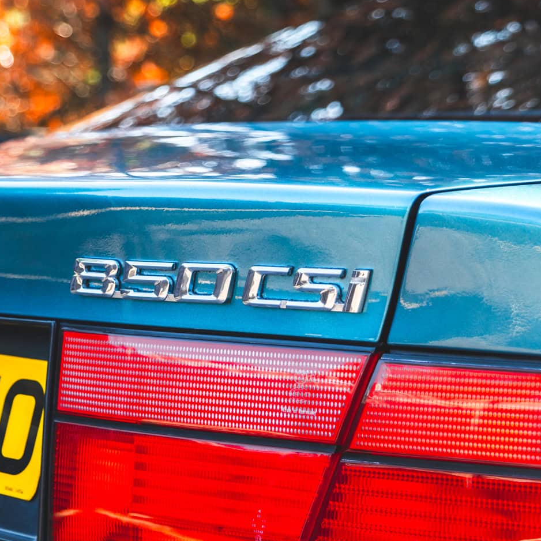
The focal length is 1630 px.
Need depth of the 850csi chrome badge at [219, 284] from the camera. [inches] Around 49.5 inches.
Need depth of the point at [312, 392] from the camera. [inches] Around 48.6 inches.
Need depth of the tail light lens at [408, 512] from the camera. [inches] Around 47.7 inches.
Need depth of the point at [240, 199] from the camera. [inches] Around 49.9 inches.
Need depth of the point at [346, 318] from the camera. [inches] Around 48.0 inches.
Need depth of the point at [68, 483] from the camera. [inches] Around 53.2 inches.
